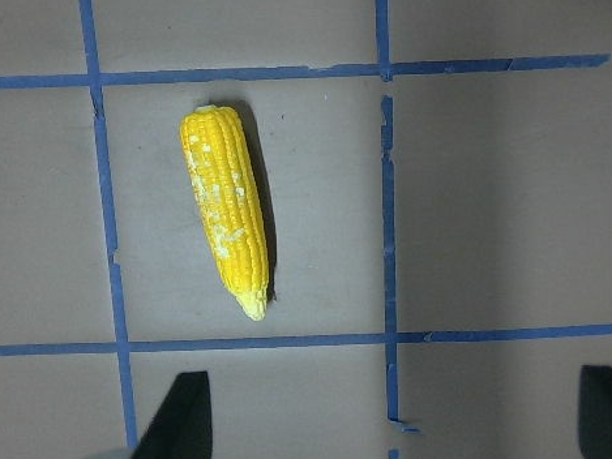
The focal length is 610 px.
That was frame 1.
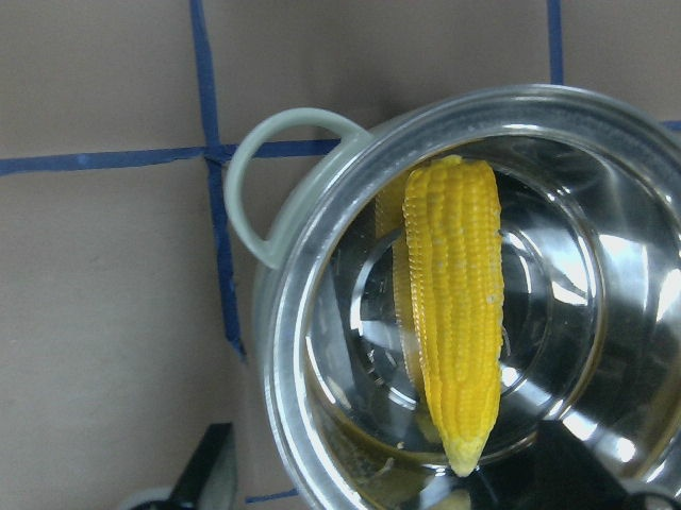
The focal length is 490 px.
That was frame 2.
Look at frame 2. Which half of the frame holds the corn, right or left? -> Right.
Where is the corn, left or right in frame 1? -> Left.
